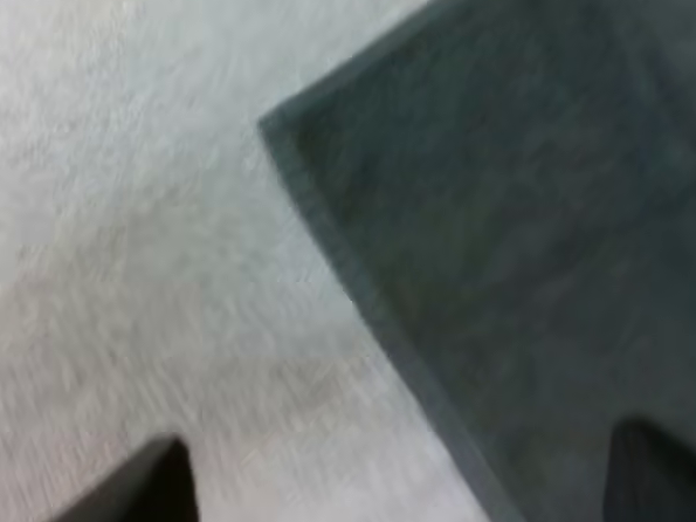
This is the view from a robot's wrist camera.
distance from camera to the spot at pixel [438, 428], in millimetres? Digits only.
338
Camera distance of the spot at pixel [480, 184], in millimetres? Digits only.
344
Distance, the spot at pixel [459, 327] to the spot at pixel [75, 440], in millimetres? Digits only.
195
